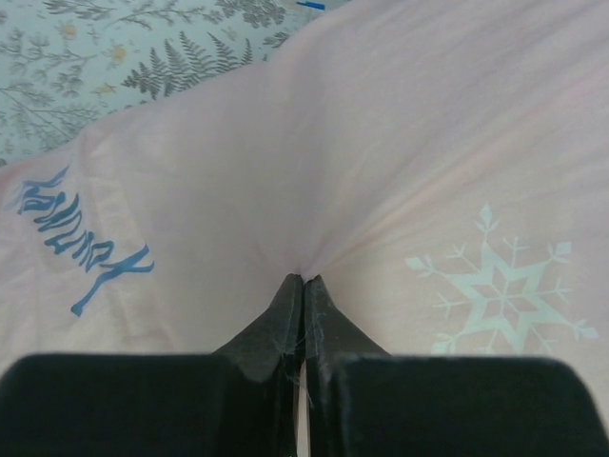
> In three-dimensional space, how far apart are the point at (417,338) and the point at (22,137) in inches? A rough figure will do.
17
> Depth reading at the point at (417,338) in inches? A rough figure will do.
9
> Camera-to-point at (389,312) range in inches? A rough figure will do.
9
> Depth check: which is nearer the camera, the point at (32,76) or the blue writing at (80,243)?
blue writing at (80,243)
